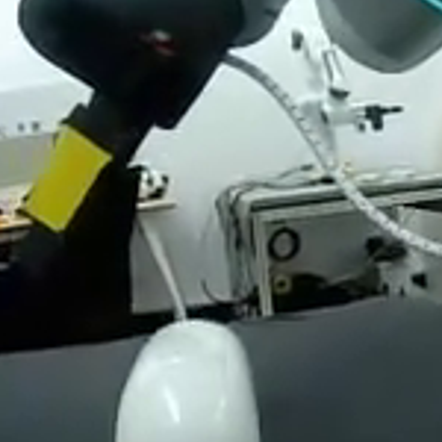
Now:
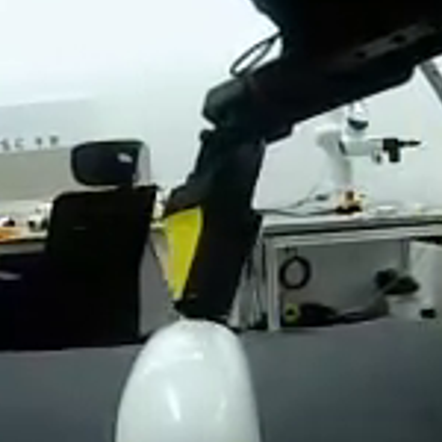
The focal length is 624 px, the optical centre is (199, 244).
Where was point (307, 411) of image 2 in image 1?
[304, 402]
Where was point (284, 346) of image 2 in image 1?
[279, 333]
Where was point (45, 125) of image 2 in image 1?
[27, 110]
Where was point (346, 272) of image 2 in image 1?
[335, 241]
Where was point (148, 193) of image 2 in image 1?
[133, 174]
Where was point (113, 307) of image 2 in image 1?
[105, 286]
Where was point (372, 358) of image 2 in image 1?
[365, 343]
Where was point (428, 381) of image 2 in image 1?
[419, 364]
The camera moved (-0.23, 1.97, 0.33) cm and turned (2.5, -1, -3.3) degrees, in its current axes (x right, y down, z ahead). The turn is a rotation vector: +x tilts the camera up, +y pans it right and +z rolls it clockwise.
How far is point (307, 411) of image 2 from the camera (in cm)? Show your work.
Same point in image 1: (304, 402)
Lens distortion: too large to triangulate
Estimated depth ≈ 44.7 cm
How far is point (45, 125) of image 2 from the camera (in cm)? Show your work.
Same point in image 1: (27, 110)
Lens distortion: too large to triangulate
Estimated depth ≈ 301.4 cm
